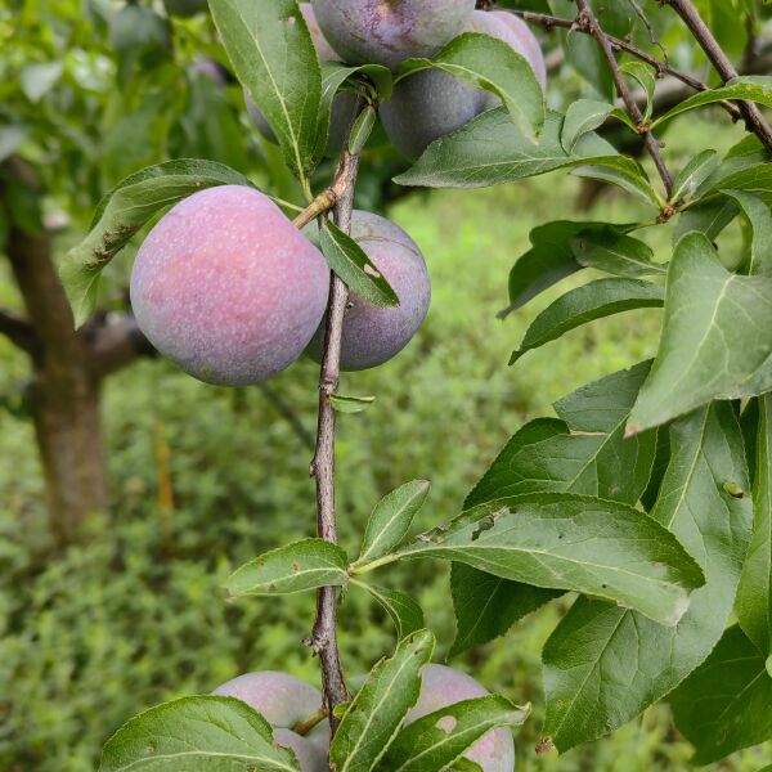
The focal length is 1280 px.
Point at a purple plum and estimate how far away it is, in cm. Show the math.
Location: (229, 286)
Endpoints: (175, 206), (283, 368)
Span in pixels = √((283 - 175)² + (368 - 206)²) = 195 px
Real span ≈ 5.1 cm
Distance = focal length · real span / span in pixels = 1280 · 5.1 / 195 = 33.5 cm
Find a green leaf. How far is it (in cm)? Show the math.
Location: (633, 643)
Endpoints: (566, 749), (739, 427)
Span in pixels = √((739 - 566)² + (749 - 427)²) = 366 px
Real span ≈ 9.9 cm
Distance = focal length · real span / span in pixels = 1280 · 9.9 / 366 = 34.6 cm
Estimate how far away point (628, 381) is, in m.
0.373
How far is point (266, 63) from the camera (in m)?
0.354
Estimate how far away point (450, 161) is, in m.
0.365
